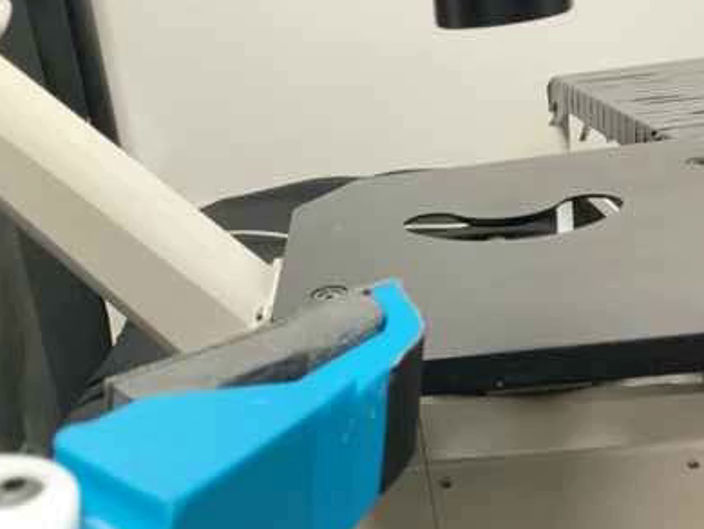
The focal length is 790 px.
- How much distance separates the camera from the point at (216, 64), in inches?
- 41 in.
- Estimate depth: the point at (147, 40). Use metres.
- 1.04 m.
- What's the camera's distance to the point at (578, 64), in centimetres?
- 101 cm.
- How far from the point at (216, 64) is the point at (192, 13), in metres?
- 0.07 m.
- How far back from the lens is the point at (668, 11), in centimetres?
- 98 cm.
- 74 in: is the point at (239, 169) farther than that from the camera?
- No.
